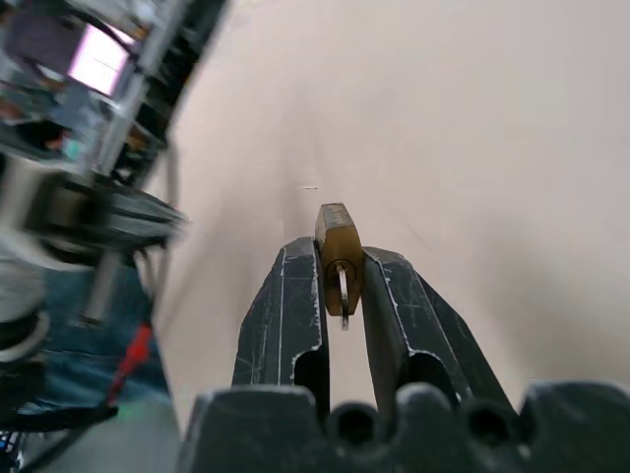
Which would the camera see as farther away: pixel (179, 297) or the brass padlock located at (338, 245)?
Options: pixel (179, 297) | the brass padlock located at (338, 245)
pixel (179, 297)
Which would the camera see as farther away: pixel (460, 333) or the key located at (344, 298)?
Options: pixel (460, 333) | the key located at (344, 298)
the key located at (344, 298)
Which would the camera see as farther away: pixel (467, 455) or pixel (357, 132)?
Options: pixel (467, 455) | pixel (357, 132)
pixel (357, 132)
Which would the camera see as farther away: pixel (448, 365) or pixel (162, 338)?
Options: pixel (162, 338) | pixel (448, 365)
pixel (162, 338)
Give me the range from the camera to pixel (22, 190).
Options: 109 mm | 196 mm | 61 mm
196 mm
Between the brass padlock located at (338, 245) and the key located at (344, 298), what's the distance (millimetres)?
12 mm.
What is the Euclidean distance between pixel (162, 338) and pixel (460, 333)?
Options: 351 mm | 510 mm
351 mm
